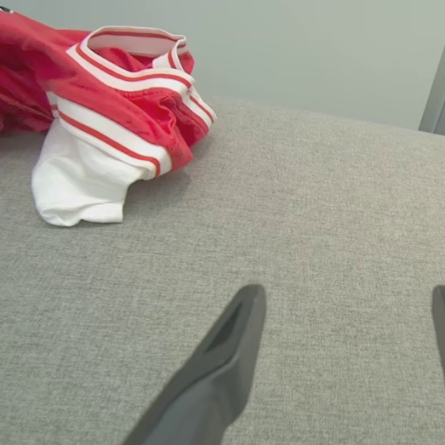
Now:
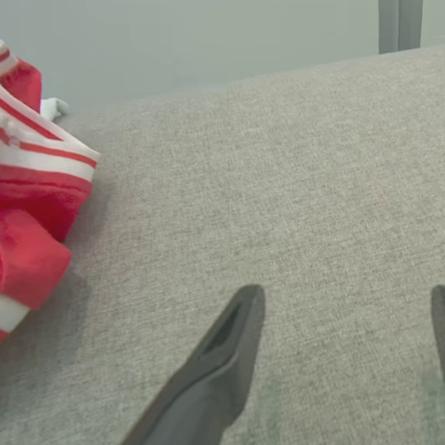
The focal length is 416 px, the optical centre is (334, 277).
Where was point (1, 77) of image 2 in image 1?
[178, 55]
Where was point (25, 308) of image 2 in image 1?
[171, 167]
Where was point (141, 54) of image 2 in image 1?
[241, 69]
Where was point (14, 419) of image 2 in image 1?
[140, 218]
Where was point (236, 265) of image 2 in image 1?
[271, 198]
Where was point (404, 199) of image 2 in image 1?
[375, 202]
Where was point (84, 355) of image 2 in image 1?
[181, 206]
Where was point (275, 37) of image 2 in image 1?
[343, 92]
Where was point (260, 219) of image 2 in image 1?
[292, 183]
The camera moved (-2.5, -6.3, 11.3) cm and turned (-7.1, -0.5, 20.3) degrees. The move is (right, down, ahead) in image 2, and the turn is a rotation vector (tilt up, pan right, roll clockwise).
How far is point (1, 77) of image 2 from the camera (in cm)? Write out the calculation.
Match in image 1: (178, 55)
Lens distortion: too large to triangulate
Estimated depth ≈ 18.2 cm
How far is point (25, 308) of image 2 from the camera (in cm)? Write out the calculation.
Match in image 1: (171, 167)
Lens distortion: too large to triangulate
Estimated depth ≈ 11.4 cm
